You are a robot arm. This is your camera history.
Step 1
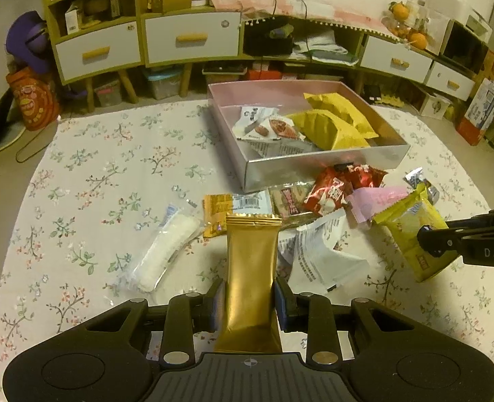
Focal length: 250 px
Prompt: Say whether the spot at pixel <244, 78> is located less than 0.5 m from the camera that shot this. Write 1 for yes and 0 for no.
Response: 0

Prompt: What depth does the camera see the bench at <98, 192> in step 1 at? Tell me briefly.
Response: 0.278 m, roughly.

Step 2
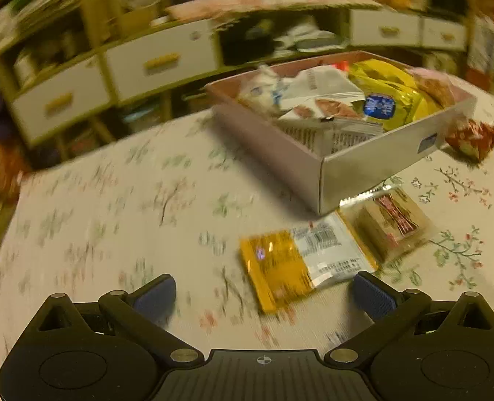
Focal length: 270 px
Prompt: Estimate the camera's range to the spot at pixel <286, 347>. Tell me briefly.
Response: Close to 0.126 m.

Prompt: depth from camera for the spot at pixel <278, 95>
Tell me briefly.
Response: That's 0.231 m.

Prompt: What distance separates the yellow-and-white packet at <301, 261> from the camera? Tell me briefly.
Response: The yellow-and-white packet at <301, 261> sits about 0.149 m away.

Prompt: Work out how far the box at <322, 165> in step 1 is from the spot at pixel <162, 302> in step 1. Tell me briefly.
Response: That's roughly 0.223 m.

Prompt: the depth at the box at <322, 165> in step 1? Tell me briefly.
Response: About 0.283 m from the camera.

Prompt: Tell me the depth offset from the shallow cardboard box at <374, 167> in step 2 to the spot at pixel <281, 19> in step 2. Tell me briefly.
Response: Around 0.700 m, I think.

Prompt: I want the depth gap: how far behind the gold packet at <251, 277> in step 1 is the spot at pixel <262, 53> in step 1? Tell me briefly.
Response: Roughly 0.778 m farther from the camera.

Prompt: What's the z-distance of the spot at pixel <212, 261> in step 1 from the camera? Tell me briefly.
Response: The camera is 0.232 m from the spot at pixel <212, 261> in step 1.

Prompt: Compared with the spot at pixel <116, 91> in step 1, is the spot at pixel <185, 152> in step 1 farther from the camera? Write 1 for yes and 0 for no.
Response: 0

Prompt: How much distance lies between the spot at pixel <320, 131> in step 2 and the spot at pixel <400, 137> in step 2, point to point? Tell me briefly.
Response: About 0.061 m.

